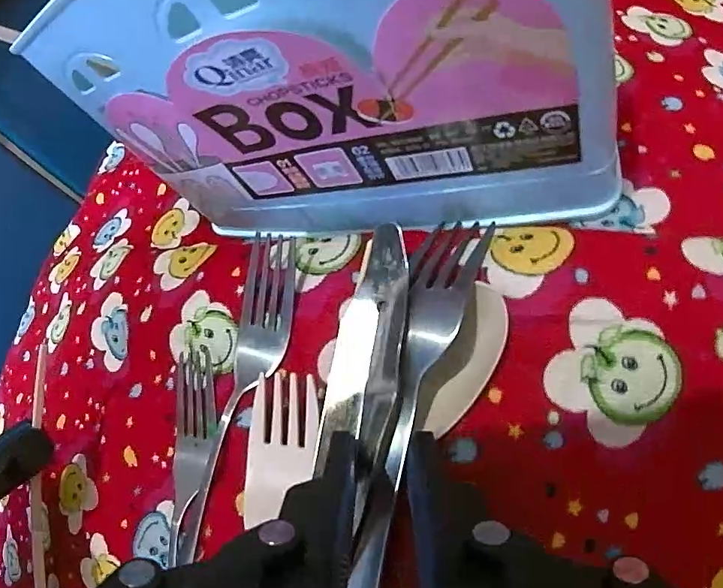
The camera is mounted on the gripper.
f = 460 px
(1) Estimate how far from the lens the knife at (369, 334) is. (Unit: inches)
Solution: 6 in.
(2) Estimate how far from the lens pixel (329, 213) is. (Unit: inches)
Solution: 7 in.
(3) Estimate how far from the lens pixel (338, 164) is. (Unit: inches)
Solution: 6 in.
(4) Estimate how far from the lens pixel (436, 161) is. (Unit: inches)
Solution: 5 in.
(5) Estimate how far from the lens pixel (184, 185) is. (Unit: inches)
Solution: 7 in.
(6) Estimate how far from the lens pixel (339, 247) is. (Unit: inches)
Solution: 7 in.
